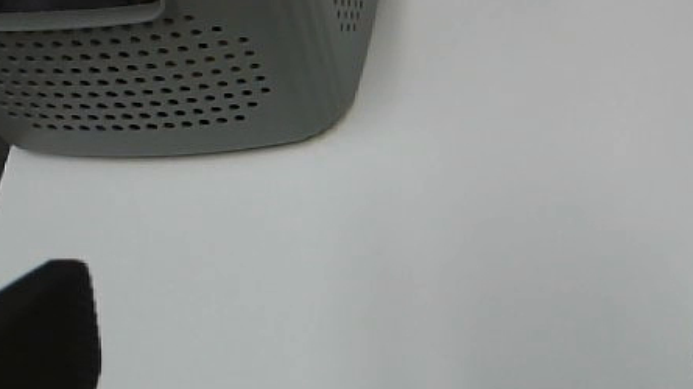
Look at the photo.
[request] is the grey perforated basket at pixel (201, 33) more right than the gripper fingers
[A] Yes
[B] No
[reply] [B]
[request] How much approach distance remains between the fingertips and the grey perforated basket at pixel (201, 33)?
[A] 40.8 cm
[B] 26.7 cm
[reply] [B]
